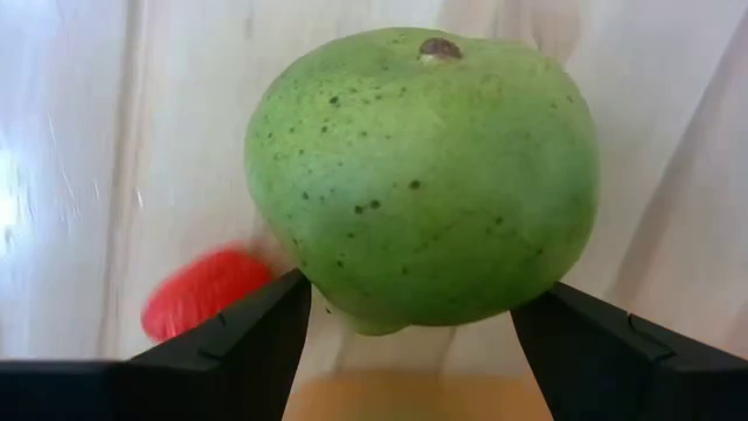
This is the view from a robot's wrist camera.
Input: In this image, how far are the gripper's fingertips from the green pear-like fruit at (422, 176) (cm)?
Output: Approximately 5.4 cm.
